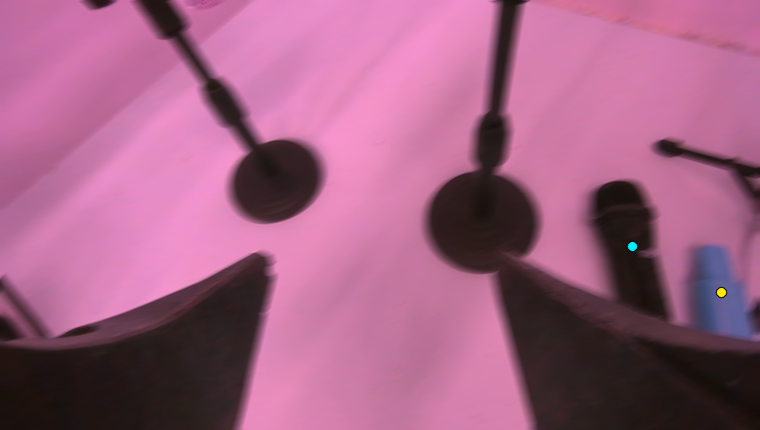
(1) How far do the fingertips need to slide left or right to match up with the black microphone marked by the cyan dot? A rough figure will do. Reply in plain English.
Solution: 8 inches to the right to line up with the black microphone marked by the cyan dot.
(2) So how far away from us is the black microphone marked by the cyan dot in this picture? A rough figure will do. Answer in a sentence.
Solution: The black microphone marked by the cyan dot sits about 13 inches away.
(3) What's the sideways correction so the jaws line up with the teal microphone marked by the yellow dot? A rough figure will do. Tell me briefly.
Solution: 11 inches to the right or so.
